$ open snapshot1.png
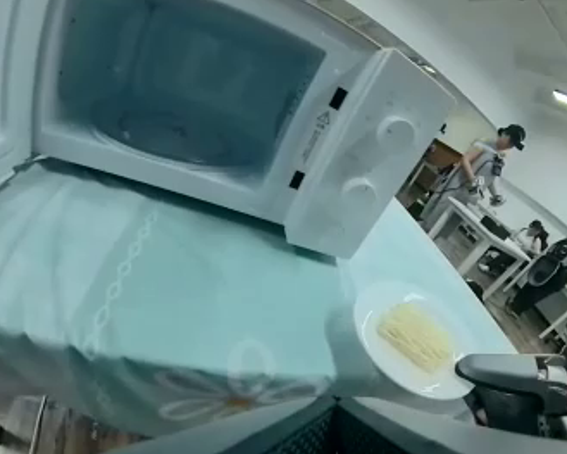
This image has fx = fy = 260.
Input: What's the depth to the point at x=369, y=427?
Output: 65 millimeters.
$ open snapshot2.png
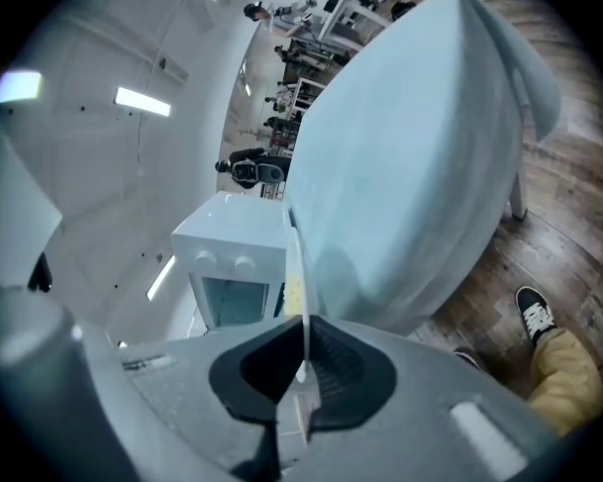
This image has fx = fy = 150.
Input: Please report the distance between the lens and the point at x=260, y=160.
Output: 2037 millimeters.
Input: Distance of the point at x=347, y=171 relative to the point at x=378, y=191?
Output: 69 millimeters.
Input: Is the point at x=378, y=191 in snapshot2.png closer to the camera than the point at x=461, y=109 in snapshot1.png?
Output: Yes.
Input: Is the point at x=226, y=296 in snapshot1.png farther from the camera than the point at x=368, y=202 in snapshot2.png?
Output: Yes.
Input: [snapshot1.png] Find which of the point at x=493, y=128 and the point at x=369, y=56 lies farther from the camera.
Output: The point at x=493, y=128.
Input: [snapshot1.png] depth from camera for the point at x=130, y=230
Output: 255 millimeters.
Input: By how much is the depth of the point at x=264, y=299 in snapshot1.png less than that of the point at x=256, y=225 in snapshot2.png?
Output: 89 millimeters.
